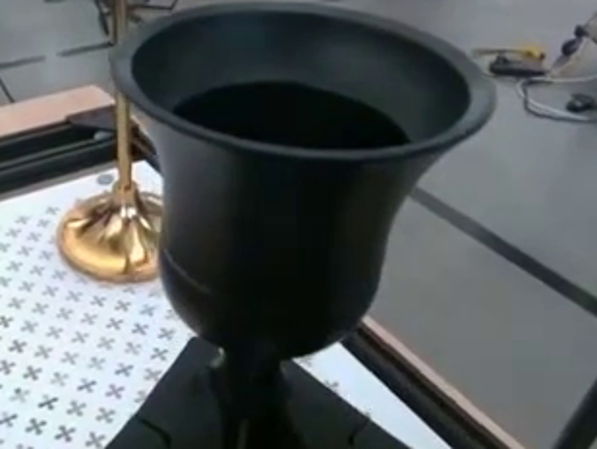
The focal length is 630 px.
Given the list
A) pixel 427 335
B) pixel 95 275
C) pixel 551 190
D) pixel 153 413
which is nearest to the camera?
pixel 153 413

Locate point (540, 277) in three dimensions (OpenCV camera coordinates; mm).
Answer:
(705, 164, 2060)

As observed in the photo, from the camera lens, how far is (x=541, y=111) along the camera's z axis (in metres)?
2.954

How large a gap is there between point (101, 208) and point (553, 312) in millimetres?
1854

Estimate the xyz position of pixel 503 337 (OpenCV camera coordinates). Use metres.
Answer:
(0.539, 0.310, 1.831)

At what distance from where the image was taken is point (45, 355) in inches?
9.25

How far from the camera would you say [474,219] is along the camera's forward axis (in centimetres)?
225.1

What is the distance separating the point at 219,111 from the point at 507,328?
188.7cm

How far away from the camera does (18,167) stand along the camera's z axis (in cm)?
59.7

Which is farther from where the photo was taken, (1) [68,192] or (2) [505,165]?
(2) [505,165]

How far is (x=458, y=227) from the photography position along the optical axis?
2224 mm

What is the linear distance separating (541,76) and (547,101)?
8.61 inches

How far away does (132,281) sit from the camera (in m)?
0.274

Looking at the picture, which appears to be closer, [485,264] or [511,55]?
[485,264]

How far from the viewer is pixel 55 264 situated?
0.909ft

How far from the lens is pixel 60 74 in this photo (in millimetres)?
2797

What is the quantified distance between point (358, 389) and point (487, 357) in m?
1.610
